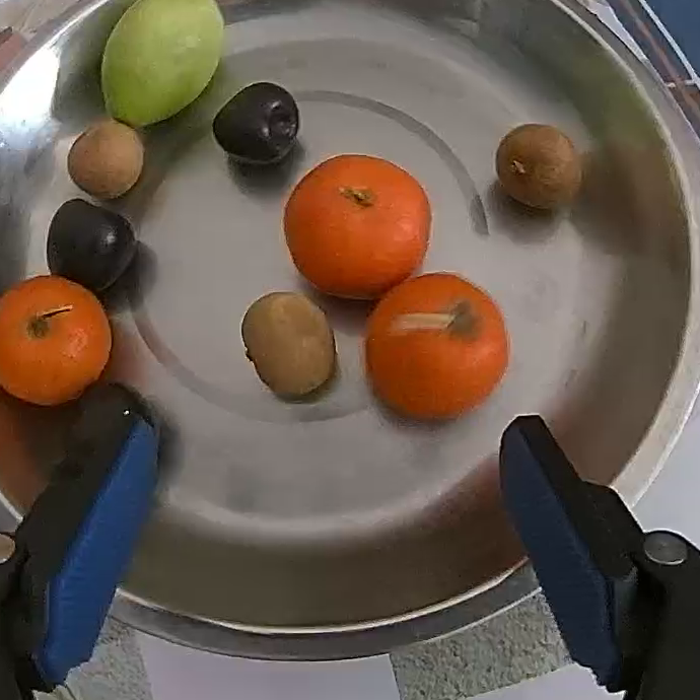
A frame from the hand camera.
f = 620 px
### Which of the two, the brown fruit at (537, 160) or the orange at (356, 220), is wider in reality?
orange

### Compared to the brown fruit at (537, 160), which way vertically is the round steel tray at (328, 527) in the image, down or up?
down

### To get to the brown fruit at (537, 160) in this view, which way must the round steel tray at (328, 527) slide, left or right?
right

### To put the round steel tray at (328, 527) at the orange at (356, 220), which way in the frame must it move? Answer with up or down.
up

